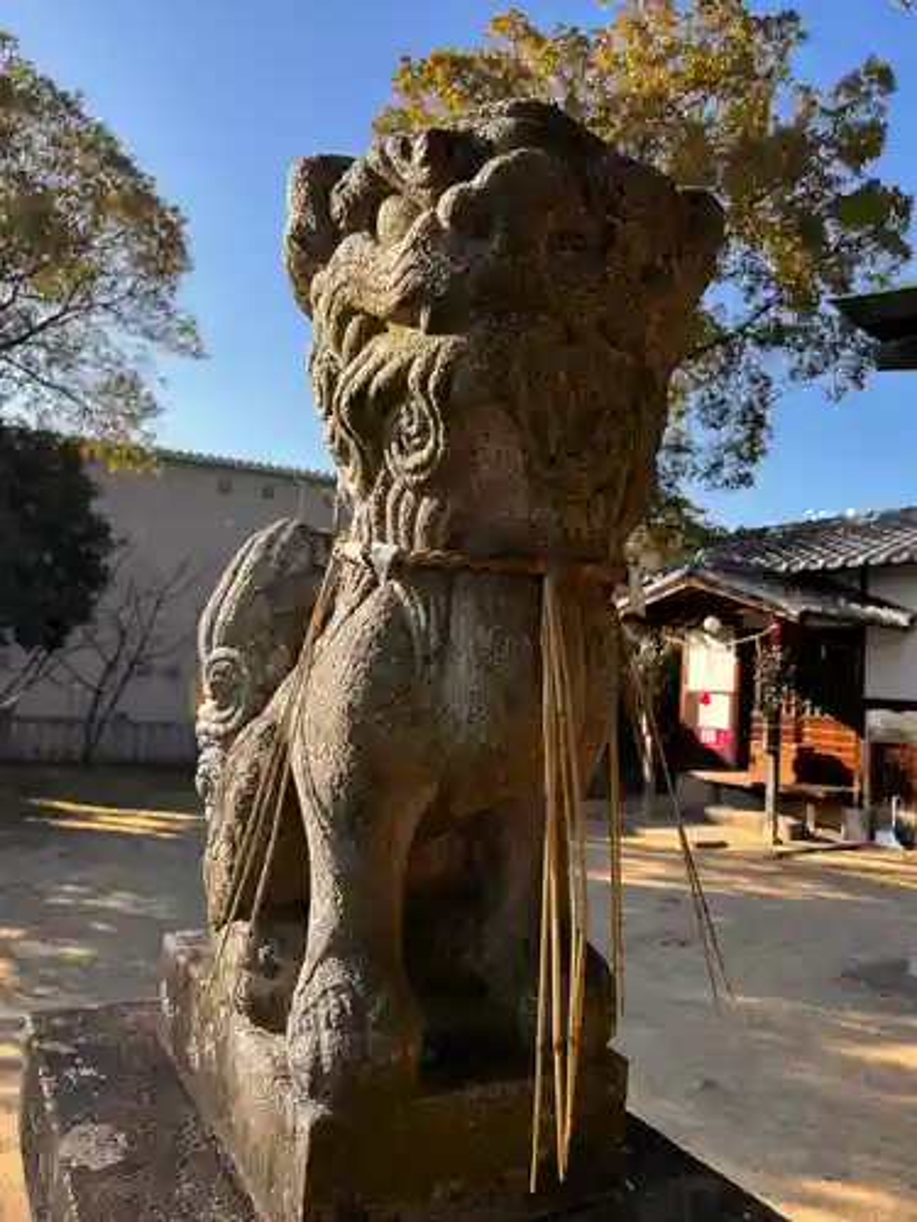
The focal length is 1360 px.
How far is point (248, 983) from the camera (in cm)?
116.0
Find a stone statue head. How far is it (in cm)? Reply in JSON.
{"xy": [497, 326], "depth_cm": 103.5}
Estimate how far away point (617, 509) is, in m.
1.102
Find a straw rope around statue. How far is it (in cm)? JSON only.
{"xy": [556, 817], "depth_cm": 103.8}
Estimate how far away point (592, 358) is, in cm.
105.0
